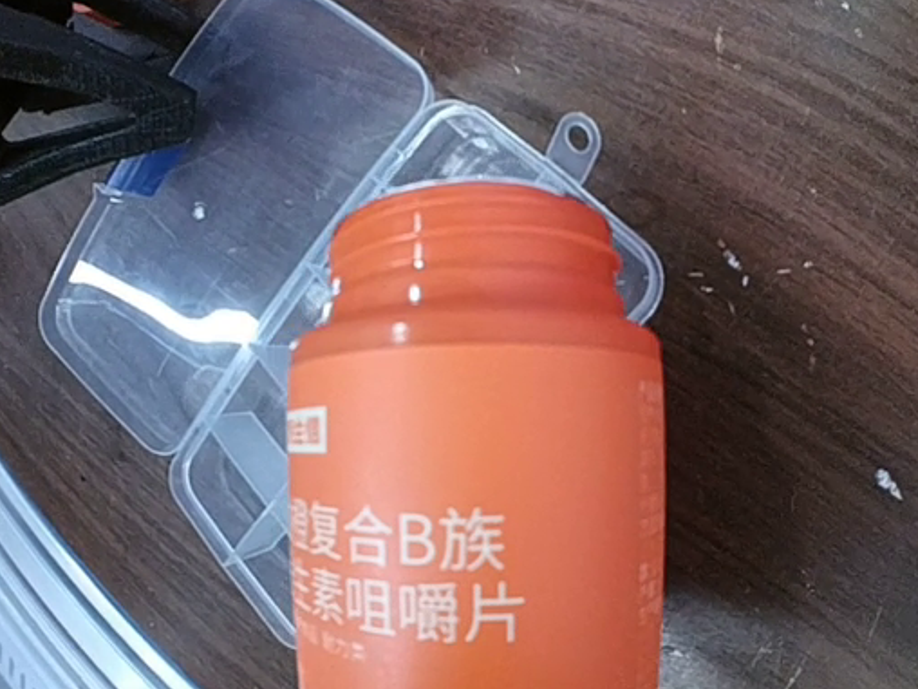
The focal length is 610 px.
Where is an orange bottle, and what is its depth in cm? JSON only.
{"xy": [479, 440], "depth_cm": 6.0}
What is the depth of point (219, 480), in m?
0.17
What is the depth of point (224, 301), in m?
0.17
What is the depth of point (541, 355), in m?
0.06
